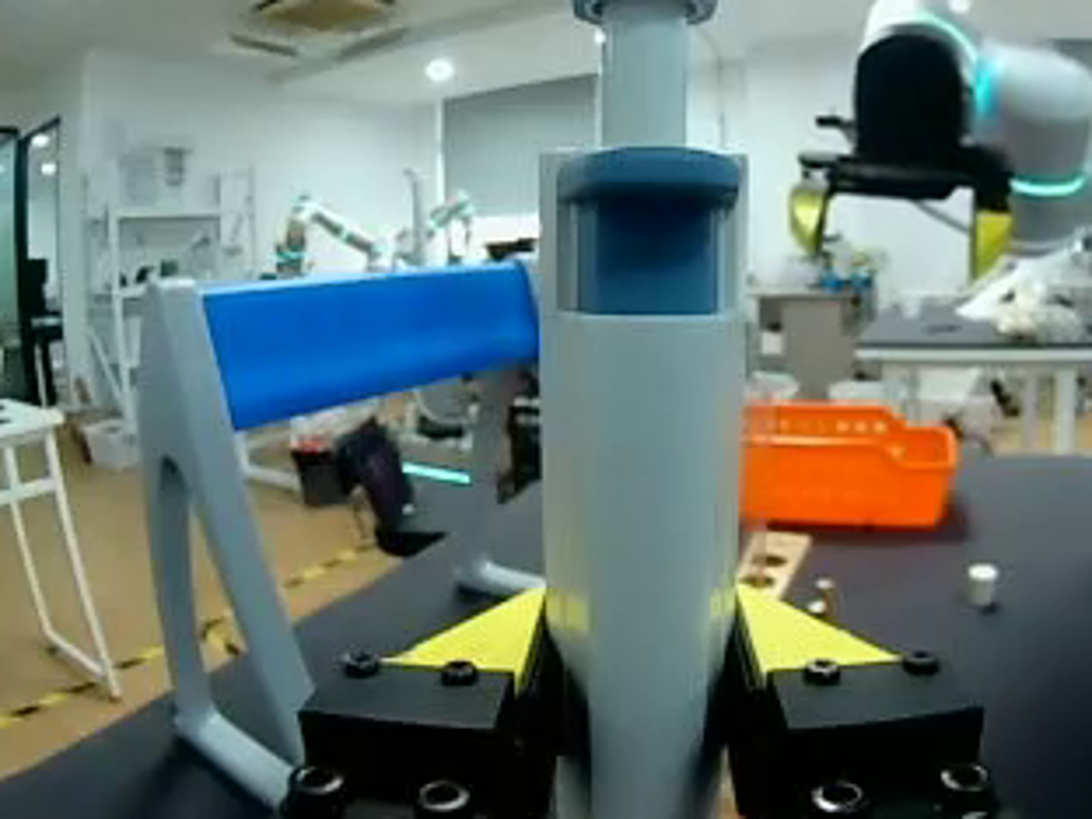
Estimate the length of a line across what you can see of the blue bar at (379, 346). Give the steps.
Real size ≈ 6.5 cm
Opposite edges: (361, 274), (390, 390)
Size in the image = √((390 - 361)² + (390 - 274)²) = 120 px
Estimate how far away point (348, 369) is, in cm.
36.4
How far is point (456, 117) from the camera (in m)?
6.479
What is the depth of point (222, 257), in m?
4.604
